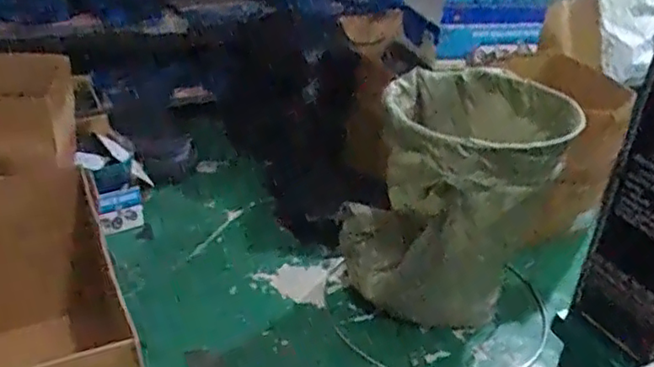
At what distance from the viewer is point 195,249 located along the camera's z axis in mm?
2299

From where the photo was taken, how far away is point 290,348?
1943 mm

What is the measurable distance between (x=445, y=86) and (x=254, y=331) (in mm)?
1002

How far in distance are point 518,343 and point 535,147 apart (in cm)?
84.0

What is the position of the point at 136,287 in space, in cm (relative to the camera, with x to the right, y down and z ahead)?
(-66.0, 36.2, 217.3)

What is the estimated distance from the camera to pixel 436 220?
180.8cm

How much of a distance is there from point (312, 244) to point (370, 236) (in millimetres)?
396

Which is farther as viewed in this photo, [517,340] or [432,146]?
[517,340]

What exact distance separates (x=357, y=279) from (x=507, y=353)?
56.0 cm

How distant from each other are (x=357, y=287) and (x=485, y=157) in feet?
2.35

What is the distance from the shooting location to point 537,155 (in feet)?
5.17

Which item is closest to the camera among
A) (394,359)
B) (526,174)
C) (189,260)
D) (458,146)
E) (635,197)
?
(635,197)

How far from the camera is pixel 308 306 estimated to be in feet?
6.68

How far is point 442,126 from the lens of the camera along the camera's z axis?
2088 mm

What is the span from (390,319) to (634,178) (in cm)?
157.6

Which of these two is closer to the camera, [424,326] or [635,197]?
[635,197]

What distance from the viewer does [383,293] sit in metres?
2.04

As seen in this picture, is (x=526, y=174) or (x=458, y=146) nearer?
(x=458, y=146)

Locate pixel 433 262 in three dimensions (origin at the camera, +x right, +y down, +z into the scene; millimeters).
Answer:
(333, 246, 1956)

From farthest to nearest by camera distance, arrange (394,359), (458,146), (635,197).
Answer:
(394,359) → (458,146) → (635,197)

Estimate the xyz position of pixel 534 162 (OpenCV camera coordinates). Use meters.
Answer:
(0.527, -0.054, 1.586)

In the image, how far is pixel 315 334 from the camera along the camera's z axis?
1.98 metres

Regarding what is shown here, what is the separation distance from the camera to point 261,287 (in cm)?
211.4
